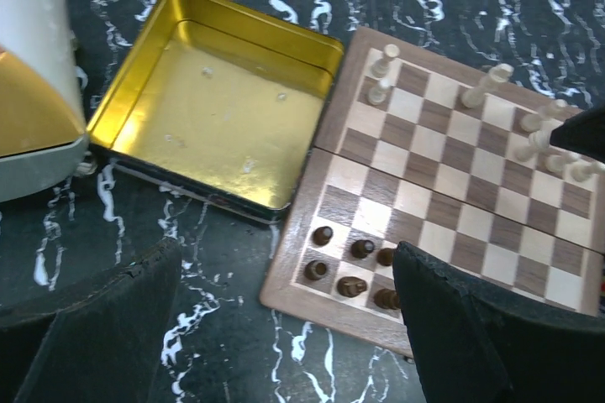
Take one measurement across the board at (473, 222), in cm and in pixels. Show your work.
Real size ≈ 28.7 cm
Opposite edges: (307, 163), (601, 268)
Size in the image = sqrt((601 - 307)^2 + (268 - 163)^2) = 312 px
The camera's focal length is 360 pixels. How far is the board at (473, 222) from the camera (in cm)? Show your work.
Distance from the camera = focal length * real size / size in the image = 360 * 28.7 / 312 = 33.1 cm
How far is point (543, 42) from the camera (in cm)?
41.4
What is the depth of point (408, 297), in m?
0.13
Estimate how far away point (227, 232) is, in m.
0.33
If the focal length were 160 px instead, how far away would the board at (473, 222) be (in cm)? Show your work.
Distance from the camera = focal length * real size / size in the image = 160 * 28.7 / 312 = 14.7 cm
